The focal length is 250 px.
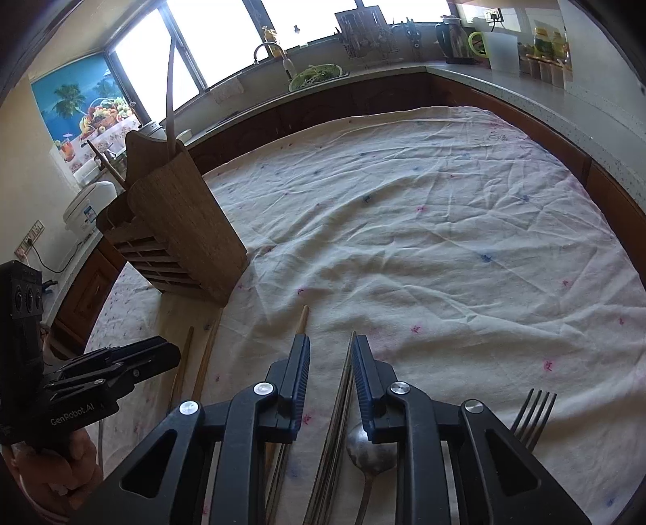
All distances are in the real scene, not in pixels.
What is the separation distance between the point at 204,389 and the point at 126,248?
0.173m

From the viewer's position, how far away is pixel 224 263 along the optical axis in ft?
0.727

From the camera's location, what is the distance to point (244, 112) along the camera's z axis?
3.326 feet

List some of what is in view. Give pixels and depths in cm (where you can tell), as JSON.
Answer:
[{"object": "fork", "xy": [533, 424]}, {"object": "metal spoon", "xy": [370, 450], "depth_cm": 11.1}, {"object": "cloth", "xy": [424, 242], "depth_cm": 19.2}]

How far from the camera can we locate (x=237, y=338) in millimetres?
192

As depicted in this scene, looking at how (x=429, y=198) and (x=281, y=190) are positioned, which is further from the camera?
(x=281, y=190)

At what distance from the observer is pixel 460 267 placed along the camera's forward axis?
16.6cm

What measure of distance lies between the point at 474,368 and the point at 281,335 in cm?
13.6

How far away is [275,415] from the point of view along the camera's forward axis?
0.069m

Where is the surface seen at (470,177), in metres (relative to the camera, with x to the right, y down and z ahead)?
(0.157, -0.111, 0.227)

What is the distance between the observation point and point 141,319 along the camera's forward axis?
25.9cm

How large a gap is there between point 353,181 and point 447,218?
0.131 metres

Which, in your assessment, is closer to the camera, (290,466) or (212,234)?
(290,466)

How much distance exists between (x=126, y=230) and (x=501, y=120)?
548mm

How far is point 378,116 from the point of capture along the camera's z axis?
37.3 cm

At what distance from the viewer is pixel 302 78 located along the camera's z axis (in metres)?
1.056

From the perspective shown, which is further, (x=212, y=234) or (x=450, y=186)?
(x=450, y=186)

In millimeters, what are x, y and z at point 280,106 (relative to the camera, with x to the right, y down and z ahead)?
(-222, -797, 951)
